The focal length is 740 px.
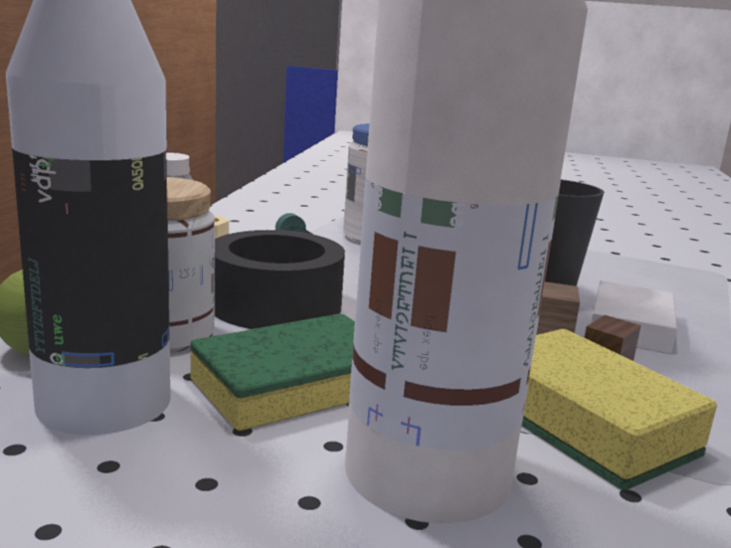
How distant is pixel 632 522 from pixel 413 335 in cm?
14.9

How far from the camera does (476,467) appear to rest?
34.5 cm

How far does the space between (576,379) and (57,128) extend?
0.306m

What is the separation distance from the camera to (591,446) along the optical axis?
0.399 metres

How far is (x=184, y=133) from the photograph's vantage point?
58.27 inches

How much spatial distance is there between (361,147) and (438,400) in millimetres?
458

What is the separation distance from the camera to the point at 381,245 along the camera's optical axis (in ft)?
1.067

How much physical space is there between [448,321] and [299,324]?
0.195 meters

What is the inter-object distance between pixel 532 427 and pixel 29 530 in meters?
0.270

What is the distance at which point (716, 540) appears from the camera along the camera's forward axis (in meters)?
0.354

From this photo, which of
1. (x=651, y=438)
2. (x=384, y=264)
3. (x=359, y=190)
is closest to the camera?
(x=384, y=264)

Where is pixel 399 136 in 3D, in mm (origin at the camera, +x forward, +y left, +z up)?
(306, -14, 57)

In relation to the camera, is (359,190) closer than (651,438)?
No

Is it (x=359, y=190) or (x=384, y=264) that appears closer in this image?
(x=384, y=264)

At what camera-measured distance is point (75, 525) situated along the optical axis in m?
0.330

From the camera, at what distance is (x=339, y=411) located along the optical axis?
1.459ft

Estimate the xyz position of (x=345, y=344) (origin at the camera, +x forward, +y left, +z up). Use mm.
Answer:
(470, 13, -45)

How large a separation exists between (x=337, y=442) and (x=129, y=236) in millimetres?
158

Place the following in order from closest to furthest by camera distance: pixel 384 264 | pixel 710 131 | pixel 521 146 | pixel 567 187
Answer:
pixel 521 146 → pixel 384 264 → pixel 567 187 → pixel 710 131

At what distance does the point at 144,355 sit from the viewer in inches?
15.85

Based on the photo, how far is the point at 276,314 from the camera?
0.544 m

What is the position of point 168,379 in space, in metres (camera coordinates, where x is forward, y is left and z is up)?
(0.433, 0.115, -0.062)

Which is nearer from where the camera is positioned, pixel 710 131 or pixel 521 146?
pixel 521 146
